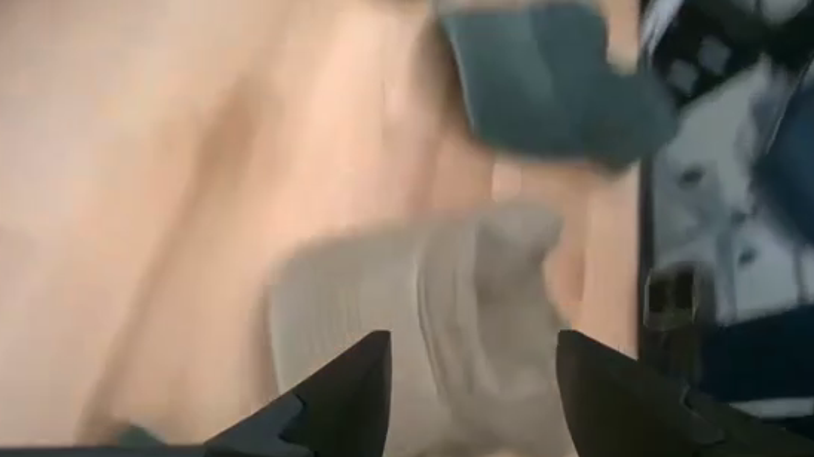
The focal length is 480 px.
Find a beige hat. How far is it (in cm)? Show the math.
Location: (434, 281)
Edge pixels: (409, 226), (437, 455)
Size in pixels = √((437 - 409)² + (455 - 226)²) = 231 px
Actual size ≈ 12.5 cm
Depth = focal length × actual size / size in pixels = 480 × 12.5 / 231 = 26.0 cm
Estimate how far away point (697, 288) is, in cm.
35.1
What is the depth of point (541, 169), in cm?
38.8
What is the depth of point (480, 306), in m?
0.253
